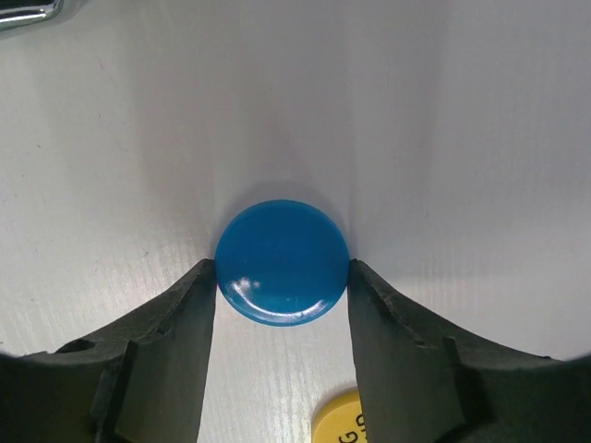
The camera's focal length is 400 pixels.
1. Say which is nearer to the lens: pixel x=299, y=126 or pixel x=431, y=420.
pixel x=431, y=420
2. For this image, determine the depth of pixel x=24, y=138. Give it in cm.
13.5cm
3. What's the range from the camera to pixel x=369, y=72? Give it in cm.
12.9cm
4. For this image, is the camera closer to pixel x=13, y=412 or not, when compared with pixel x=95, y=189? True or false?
true
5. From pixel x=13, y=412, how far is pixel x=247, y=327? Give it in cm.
12.4cm
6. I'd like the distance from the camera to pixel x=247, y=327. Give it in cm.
16.1cm
